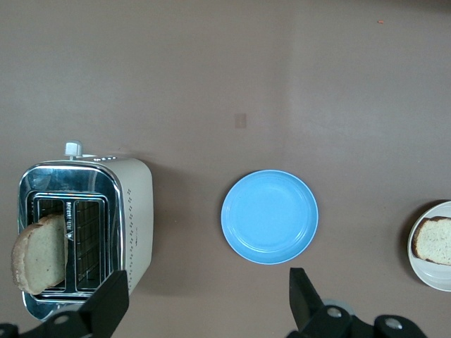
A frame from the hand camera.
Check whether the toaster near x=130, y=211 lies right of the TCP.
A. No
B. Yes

A.

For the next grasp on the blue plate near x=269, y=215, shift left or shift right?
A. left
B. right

B.

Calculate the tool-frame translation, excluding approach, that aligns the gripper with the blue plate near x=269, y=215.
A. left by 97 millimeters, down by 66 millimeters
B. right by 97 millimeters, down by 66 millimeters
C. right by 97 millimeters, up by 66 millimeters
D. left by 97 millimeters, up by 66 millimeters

B.

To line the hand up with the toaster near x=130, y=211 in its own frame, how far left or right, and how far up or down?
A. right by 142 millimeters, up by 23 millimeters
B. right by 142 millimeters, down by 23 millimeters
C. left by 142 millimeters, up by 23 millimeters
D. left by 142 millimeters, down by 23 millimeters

D.

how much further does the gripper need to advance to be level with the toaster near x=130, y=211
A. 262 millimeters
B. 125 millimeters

A.

